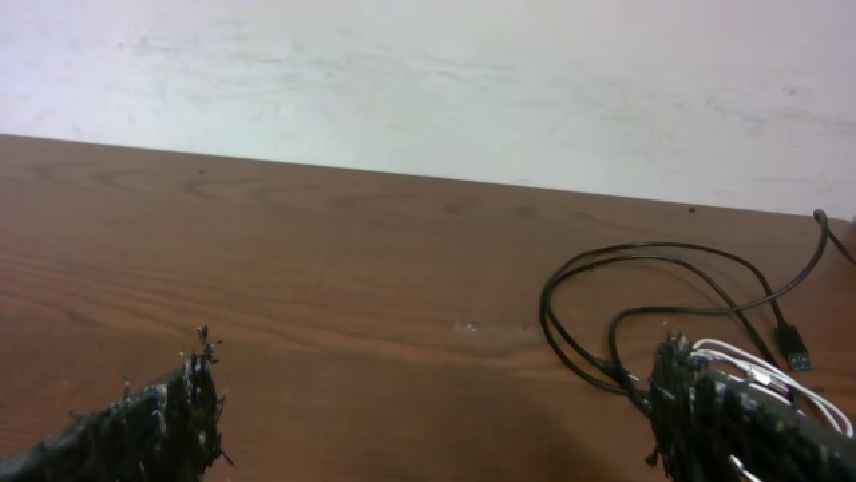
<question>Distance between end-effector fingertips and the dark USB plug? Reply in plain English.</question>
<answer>roughly 400 mm</answer>
